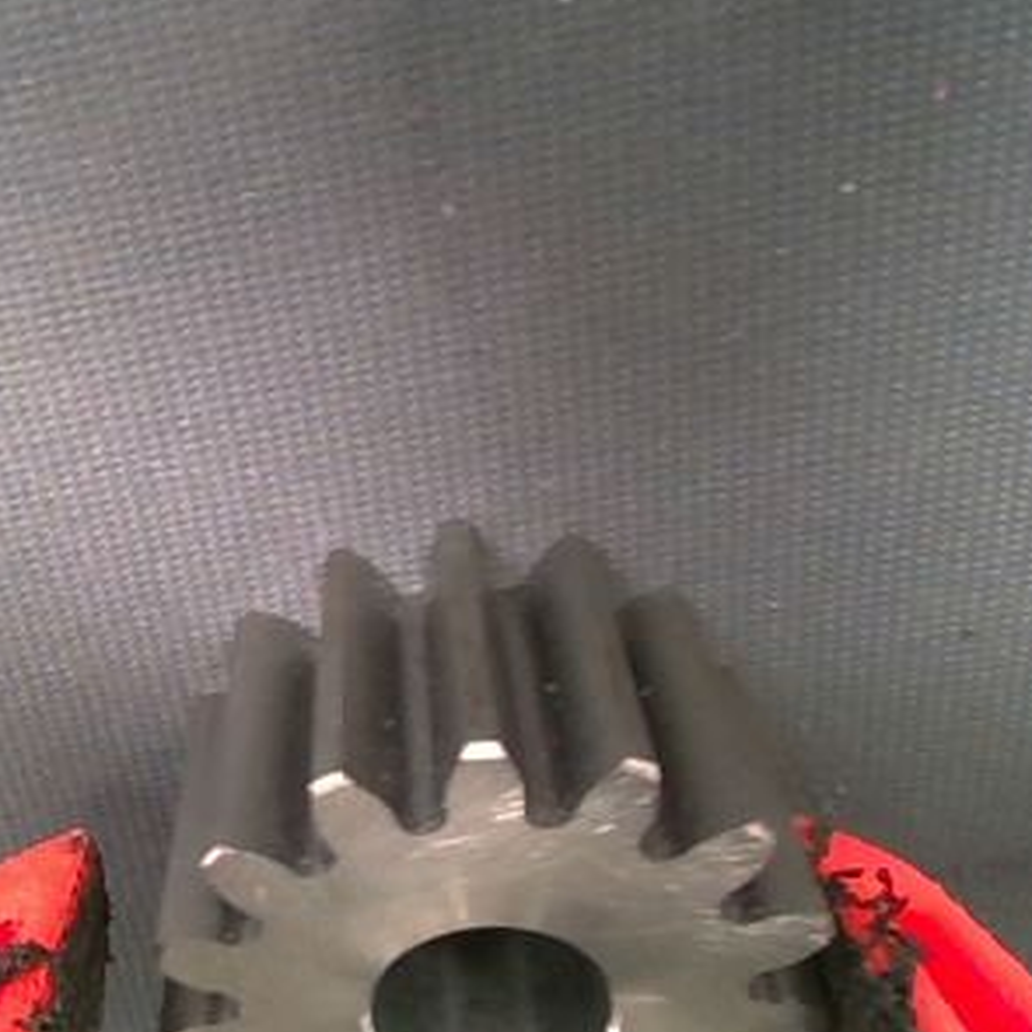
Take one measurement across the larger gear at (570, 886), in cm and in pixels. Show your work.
Physical span ≈ 3.9 cm
Edge pixels: (175, 837), (824, 918)
Span in pixels = √((824 − 175)² + (918 − 837)²) = 654 px
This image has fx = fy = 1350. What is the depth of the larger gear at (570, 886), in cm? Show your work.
Depth = focal length × physical span ÷ span in pixels = 1350 × 3.9 ÷ 654 = 8.1 cm
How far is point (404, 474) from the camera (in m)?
0.10
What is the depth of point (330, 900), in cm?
7.7
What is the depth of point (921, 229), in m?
0.09
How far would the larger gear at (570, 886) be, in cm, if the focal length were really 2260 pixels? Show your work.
Depth = focal length × physical span ÷ span in pixels = 2260 × 3.9 ÷ 654 = 13.5 cm
